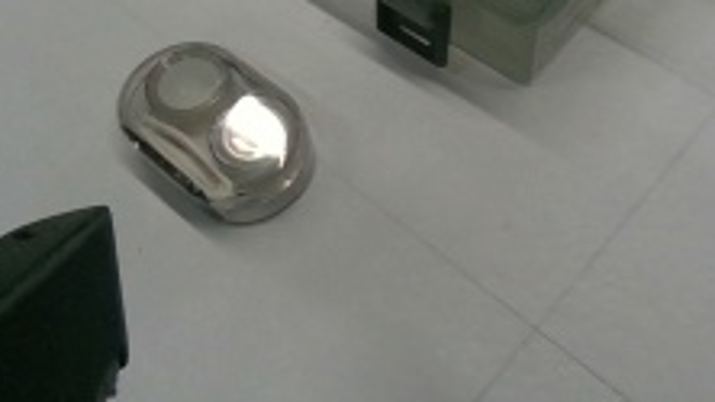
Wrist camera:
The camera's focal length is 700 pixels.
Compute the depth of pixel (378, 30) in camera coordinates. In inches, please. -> 9 inches
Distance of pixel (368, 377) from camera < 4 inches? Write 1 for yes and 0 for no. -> 0
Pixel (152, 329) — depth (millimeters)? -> 201 millimeters
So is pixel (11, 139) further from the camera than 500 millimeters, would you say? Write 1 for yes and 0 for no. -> 0
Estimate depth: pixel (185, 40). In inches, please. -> 10 inches
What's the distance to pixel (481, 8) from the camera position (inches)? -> 8 inches
